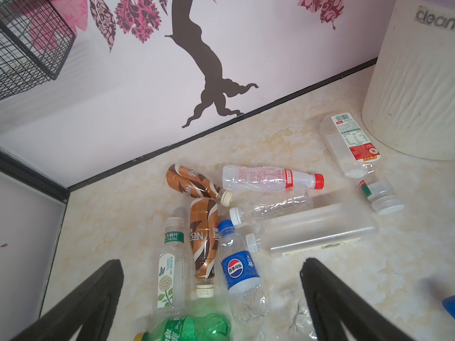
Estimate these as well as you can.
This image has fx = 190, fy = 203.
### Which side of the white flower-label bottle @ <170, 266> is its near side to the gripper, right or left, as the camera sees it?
right

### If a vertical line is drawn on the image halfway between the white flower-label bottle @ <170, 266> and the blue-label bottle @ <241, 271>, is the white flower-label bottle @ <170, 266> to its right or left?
left

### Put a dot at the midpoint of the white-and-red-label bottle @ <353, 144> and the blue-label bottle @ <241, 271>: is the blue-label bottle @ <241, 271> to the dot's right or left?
left

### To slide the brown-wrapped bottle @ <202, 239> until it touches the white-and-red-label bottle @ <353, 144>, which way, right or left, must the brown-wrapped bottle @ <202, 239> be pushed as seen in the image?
right

